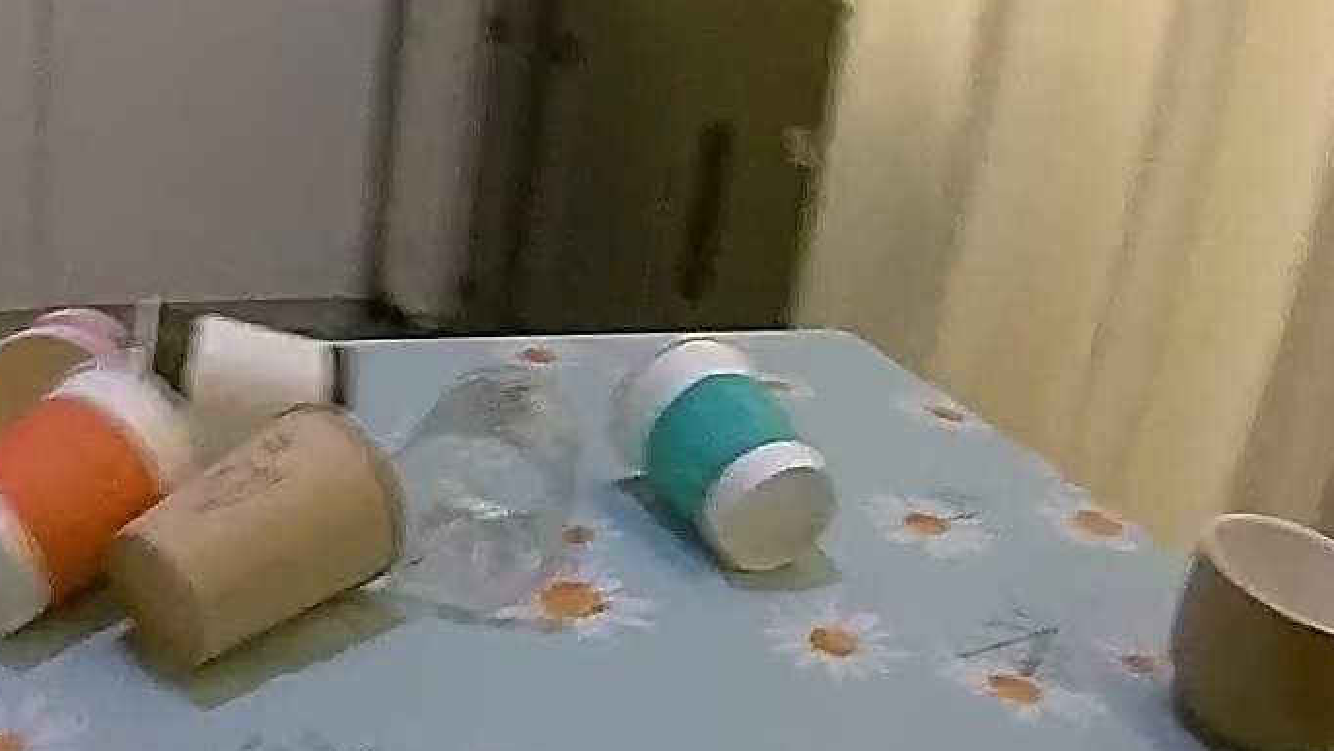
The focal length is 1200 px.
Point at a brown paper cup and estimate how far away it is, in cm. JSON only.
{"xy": [288, 518], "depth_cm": 39.4}
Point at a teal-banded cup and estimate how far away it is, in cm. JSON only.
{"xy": [699, 423], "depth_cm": 49.9}
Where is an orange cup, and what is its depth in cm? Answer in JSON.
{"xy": [18, 536], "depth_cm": 37.0}
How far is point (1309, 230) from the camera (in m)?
0.858
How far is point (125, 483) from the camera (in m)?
0.406
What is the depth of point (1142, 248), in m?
1.057
